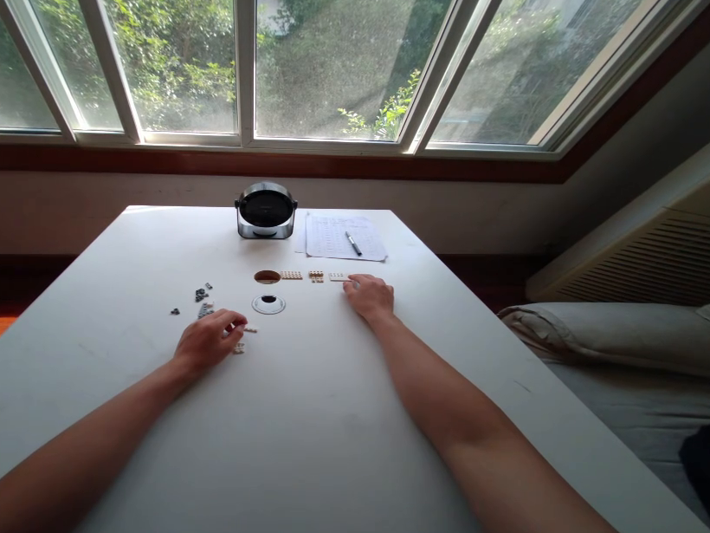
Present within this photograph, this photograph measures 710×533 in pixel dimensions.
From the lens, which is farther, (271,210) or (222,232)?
(222,232)

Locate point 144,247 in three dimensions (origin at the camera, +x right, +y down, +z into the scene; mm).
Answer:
(-540, -69, 584)

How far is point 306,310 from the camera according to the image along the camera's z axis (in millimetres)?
529

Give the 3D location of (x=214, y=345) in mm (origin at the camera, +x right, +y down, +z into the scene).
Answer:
(-199, 154, 348)

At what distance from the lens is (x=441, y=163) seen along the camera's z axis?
1.567 meters

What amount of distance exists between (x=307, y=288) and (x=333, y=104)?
1.046 m

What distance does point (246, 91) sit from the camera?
0.960 meters

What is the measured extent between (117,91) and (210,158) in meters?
0.467

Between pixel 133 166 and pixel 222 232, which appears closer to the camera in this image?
pixel 222 232

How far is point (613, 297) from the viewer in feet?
6.639

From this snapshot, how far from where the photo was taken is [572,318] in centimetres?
114.1

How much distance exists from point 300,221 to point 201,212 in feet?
1.180

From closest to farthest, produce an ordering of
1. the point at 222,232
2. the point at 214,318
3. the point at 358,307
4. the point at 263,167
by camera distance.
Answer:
the point at 214,318 → the point at 358,307 → the point at 222,232 → the point at 263,167

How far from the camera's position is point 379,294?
541 mm

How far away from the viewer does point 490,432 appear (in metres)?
0.344

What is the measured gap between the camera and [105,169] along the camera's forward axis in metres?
1.123

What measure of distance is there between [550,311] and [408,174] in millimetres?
1063

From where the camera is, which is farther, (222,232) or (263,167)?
(263,167)

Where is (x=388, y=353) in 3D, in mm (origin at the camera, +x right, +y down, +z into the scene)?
(48, 182, 454)

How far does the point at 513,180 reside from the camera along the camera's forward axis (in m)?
1.905

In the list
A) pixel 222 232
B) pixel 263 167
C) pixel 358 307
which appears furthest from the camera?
pixel 263 167

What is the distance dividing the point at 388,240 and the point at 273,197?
0.368 m

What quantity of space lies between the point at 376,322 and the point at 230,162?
4.375ft
